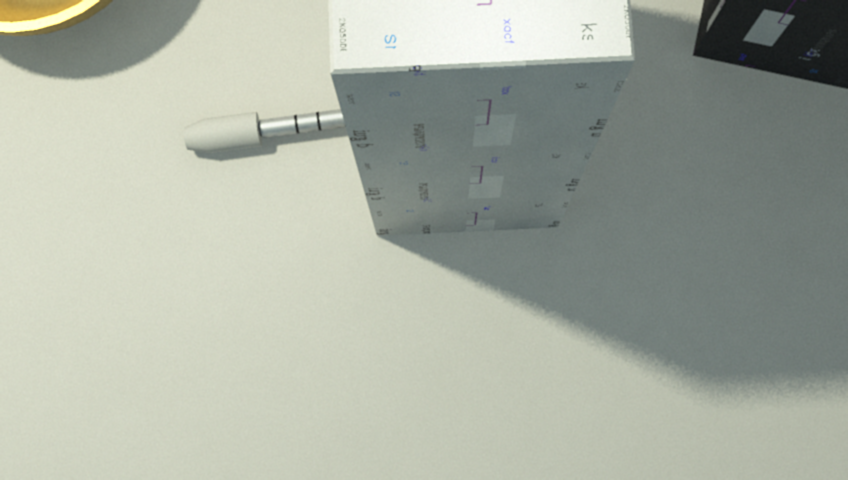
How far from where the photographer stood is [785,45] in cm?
38.5

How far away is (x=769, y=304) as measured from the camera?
15.56 inches

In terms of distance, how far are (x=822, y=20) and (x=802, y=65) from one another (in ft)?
0.12

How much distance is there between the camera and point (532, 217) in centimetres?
38.3

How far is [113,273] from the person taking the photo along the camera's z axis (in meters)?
0.40

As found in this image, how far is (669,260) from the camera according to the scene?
0.40 m

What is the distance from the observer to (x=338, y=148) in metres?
0.41

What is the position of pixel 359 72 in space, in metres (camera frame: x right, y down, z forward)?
(-0.013, -0.034, 0.239)

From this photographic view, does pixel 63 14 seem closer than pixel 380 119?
No

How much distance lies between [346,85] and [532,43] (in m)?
0.04

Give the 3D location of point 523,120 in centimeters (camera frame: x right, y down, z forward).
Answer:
(2.3, -2.8, 27.6)

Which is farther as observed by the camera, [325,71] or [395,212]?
[325,71]

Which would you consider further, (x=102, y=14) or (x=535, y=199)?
(x=102, y=14)

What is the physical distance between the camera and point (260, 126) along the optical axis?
0.40m

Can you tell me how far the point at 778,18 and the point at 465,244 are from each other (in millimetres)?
123

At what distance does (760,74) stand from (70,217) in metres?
0.24

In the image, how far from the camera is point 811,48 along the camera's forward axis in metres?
0.38
